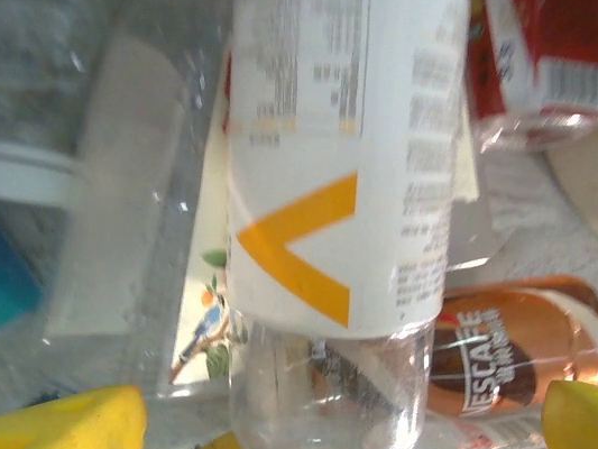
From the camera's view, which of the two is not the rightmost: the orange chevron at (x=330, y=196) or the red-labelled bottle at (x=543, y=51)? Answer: The orange chevron
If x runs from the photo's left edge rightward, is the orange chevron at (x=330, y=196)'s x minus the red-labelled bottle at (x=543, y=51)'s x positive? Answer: No
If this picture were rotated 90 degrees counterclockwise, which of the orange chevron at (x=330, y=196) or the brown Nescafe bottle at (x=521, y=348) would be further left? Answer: The orange chevron
